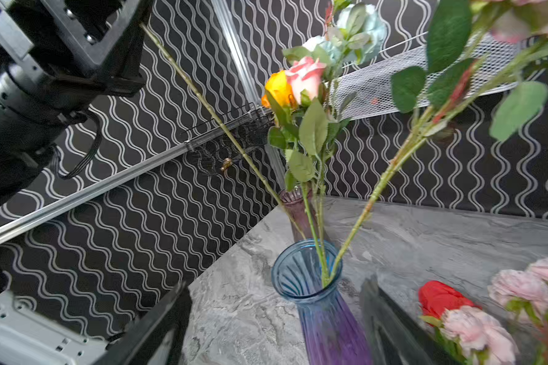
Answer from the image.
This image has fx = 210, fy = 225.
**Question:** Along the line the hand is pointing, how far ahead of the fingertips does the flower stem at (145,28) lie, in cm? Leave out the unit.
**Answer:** 15.5

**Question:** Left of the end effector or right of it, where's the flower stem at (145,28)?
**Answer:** left

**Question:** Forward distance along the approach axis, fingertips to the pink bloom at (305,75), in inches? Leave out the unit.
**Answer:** 8.8

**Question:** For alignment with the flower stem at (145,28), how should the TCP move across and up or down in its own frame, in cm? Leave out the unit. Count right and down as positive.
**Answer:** [-11.9, -11.7]

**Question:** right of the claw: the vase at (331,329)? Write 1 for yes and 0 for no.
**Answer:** 1

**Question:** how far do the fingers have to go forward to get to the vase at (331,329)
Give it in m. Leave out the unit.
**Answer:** 0.104

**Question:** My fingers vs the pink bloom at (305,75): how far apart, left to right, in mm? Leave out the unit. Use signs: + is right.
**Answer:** +33

